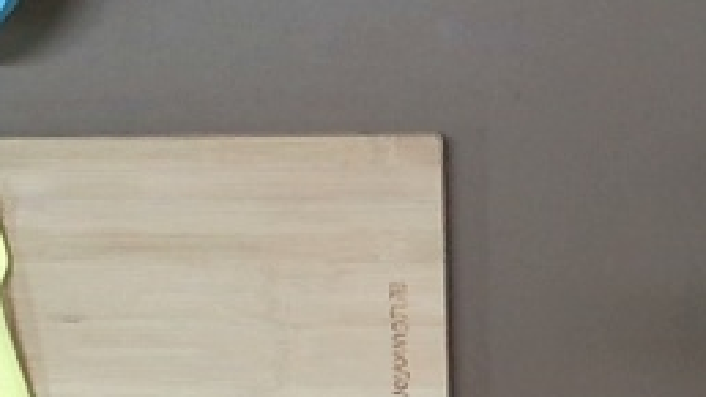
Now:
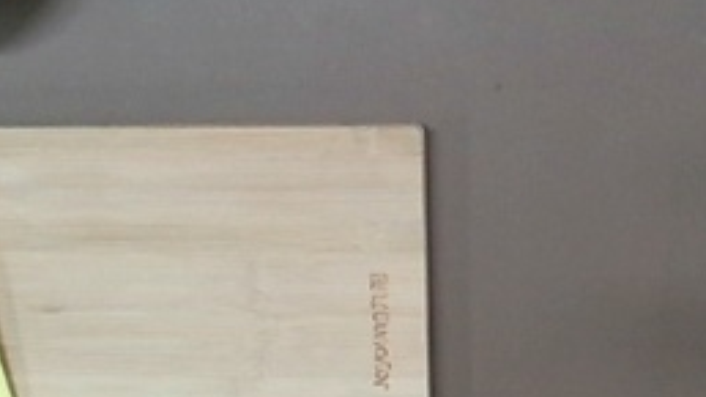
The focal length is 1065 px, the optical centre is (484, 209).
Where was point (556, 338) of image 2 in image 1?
[576, 347]
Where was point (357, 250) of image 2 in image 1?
[376, 260]
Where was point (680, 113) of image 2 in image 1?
[700, 122]
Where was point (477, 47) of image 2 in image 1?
[496, 56]
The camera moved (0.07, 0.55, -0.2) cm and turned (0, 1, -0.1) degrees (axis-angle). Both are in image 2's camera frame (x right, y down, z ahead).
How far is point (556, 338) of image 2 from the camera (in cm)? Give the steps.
Same point in image 1: (576, 347)
Lens distortion: small
Without the rotation = (576, 347) rotated by (0, -1, 0.1) degrees = (557, 347)
Shift in y = 347 - 338 = 9 px, too small to triangulate
Depth: about 61.9 cm
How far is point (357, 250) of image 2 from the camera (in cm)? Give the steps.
Same point in image 1: (376, 260)
Lens distortion: small
Without the rotation = (376, 260) rotated by (0, -1, 0.1) degrees = (357, 260)
Shift in y = 260 - 250 = 10 px
Pixels from centre = 260 - 209 = 51 px
Depth = (focal length * move down - pixels from centre * move ahead) / shift = (1065 * 0.55 - 51 * (-0.2)) / 10 = (585.75 - (-10.2)) / 10 = 595.95 / 10 = 59.6 cm
